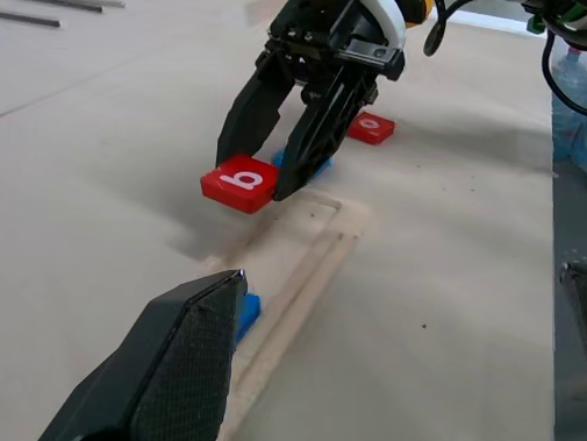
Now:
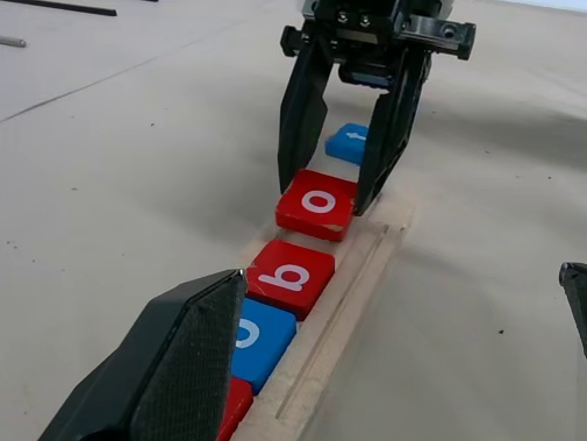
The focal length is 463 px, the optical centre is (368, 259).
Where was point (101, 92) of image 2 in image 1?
[52, 106]
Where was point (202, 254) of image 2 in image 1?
[163, 260]
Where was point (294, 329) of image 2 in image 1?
[251, 324]
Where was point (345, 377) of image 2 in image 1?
[297, 363]
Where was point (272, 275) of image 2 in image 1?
hidden
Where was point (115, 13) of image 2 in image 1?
[59, 24]
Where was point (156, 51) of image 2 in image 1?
[105, 65]
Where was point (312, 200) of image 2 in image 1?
moved
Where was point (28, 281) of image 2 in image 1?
out of view
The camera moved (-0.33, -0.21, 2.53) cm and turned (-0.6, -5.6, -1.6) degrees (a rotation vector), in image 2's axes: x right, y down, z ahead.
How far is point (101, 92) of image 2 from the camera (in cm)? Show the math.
Same point in image 1: (52, 106)
Lens distortion: too large to triangulate
Depth by eye ≈ 32.1 cm
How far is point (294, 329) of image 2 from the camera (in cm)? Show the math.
Same point in image 1: (251, 324)
Lens distortion: small
Without the rotation = (251, 324) rotated by (0.6, 5.6, 1.6) degrees = (297, 315)
Parallax in y = 315 − 329 = -14 px
Pixels from centre = 315 − 259 = 56 px
Depth = (focal length × move down − pixels from centre × move ahead) / parallax = (463 × (-0.21) − 56 × 2.53) / (-14) = (-97.23 − 141.68) / (-14) = -238.91 / (-14) = 17.1 cm
